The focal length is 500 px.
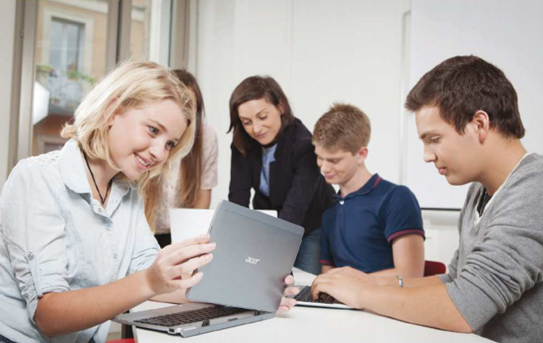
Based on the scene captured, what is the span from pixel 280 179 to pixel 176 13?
78.5 inches

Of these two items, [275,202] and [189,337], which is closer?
[189,337]

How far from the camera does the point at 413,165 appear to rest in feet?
9.83

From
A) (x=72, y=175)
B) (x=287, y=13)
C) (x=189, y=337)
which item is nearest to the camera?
(x=189, y=337)

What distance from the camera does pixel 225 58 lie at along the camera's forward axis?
347cm

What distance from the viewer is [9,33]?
2.95 metres

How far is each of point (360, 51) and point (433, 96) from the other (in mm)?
2361

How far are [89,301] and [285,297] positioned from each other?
1.41 ft

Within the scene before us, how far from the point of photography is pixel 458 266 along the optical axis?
1286 mm

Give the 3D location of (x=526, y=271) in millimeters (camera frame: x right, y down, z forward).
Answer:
(470, 184, 931)

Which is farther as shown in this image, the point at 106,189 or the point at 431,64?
the point at 431,64

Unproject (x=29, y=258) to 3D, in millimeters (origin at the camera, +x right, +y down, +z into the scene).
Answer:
(-459, 165, 956)

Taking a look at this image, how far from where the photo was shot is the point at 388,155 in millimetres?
3266

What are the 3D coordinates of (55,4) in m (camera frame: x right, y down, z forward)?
(-1.35, -1.05, 3.16)

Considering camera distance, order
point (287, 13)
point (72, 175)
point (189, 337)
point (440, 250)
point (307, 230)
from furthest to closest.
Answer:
1. point (287, 13)
2. point (440, 250)
3. point (307, 230)
4. point (72, 175)
5. point (189, 337)

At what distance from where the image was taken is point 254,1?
3.48 m

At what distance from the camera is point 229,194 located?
7.54 ft

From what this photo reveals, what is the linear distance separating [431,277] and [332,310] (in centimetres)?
34

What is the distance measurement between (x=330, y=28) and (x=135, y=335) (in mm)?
2991

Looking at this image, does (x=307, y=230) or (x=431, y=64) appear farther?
(x=431, y=64)

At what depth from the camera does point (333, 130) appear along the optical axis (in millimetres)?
2014

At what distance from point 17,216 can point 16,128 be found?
7.44 ft

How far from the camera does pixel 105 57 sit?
3268mm
